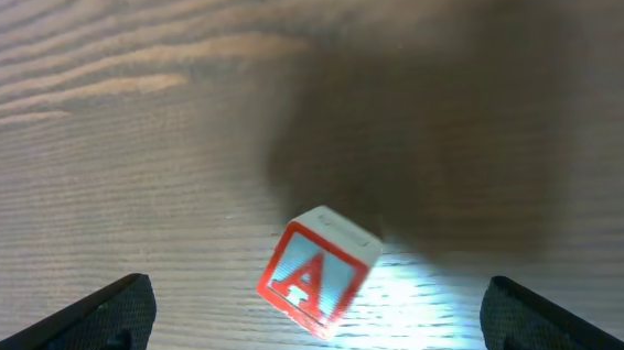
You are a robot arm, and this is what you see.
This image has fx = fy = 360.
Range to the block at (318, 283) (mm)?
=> From where the picture was taken, the block at (318, 283) is about 111 millimeters away.
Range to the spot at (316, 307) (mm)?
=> From where the picture was taken, the spot at (316, 307) is about 112 millimeters away.
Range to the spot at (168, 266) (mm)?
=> From where the picture was taken, the spot at (168, 266) is about 168 millimeters away.
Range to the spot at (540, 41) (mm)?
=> From where the picture was taken, the spot at (540, 41) is about 114 millimeters away.
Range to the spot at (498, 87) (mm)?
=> From where the picture was taken, the spot at (498, 87) is about 119 millimeters away.
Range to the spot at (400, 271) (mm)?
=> From where the picture was taken, the spot at (400, 271) is about 133 millimeters away.
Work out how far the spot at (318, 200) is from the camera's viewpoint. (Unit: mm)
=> As far as I can tell, the spot at (318, 200) is 142 millimeters from the camera.
